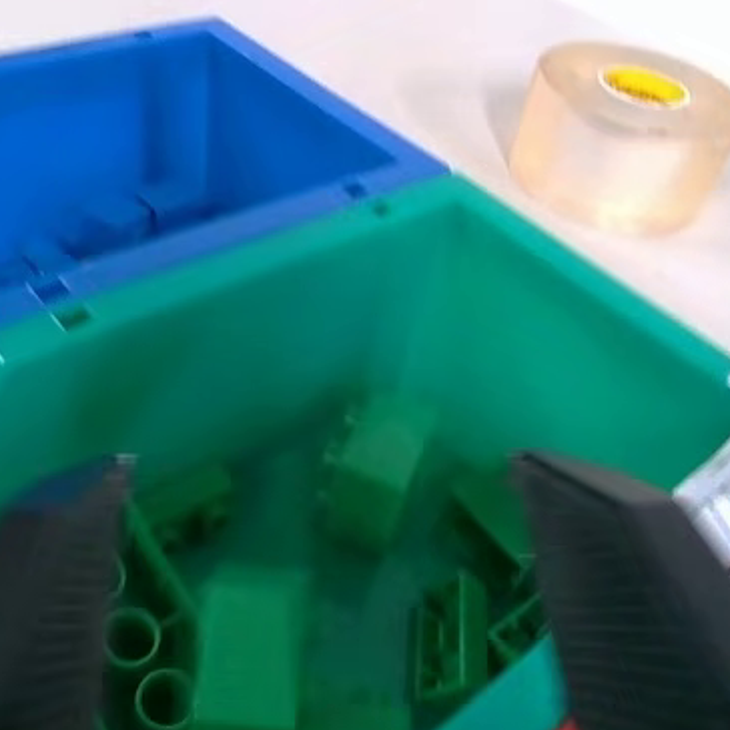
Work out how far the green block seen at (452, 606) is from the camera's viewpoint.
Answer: 0.198m
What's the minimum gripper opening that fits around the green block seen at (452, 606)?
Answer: 0.018m
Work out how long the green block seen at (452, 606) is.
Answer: 0.032m
